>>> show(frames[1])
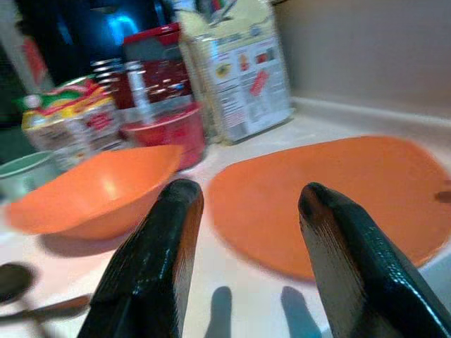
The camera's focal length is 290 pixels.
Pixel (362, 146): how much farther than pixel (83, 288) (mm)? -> Roughly 94 mm farther from the camera.
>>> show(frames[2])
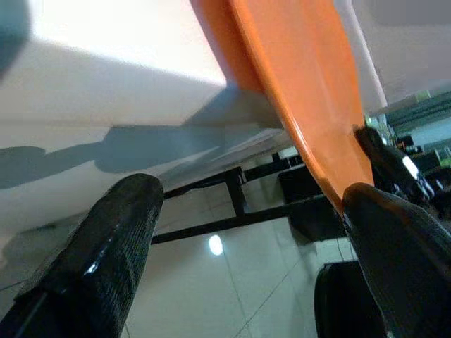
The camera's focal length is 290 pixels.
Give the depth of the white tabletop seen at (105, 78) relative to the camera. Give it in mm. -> 68 mm from the camera.
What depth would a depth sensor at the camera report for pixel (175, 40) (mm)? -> Somewhere near 80 mm.
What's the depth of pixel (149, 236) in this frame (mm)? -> 85 mm or so.
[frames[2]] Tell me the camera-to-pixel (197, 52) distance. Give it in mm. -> Looks like 87 mm.
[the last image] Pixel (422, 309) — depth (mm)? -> Looks like 61 mm.
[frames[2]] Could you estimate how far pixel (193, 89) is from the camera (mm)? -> 89 mm or so.
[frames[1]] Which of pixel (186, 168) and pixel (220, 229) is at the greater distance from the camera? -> That's pixel (186, 168).
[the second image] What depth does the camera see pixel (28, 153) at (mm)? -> That's 104 mm.
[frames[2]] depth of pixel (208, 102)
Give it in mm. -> Estimated at 100 mm.
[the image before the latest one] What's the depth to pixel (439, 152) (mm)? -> 310 mm, roughly.
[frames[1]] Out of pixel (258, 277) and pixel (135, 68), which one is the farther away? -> Pixel (135, 68) is farther.
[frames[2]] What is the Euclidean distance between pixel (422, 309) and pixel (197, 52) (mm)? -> It's about 87 mm.
